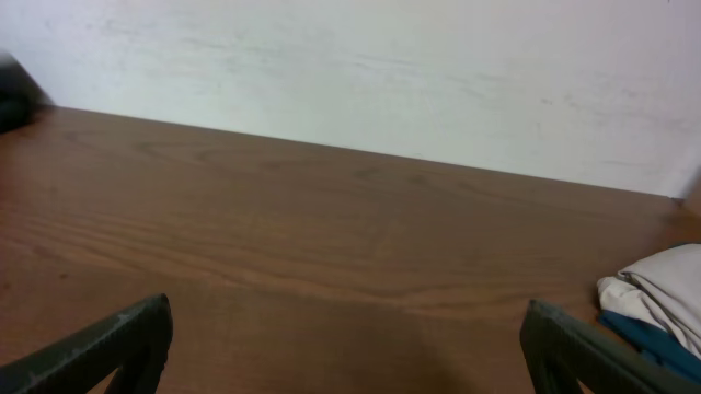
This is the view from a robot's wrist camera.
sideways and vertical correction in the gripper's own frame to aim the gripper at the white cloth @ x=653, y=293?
right: 27.4 centimeters, then down: 14.1 centimeters
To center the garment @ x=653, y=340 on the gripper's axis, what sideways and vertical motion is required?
right: 26.4 centimeters, then down: 17.0 centimeters
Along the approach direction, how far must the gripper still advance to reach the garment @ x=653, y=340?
15.5 centimeters
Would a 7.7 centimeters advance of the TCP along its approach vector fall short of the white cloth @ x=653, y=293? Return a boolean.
true
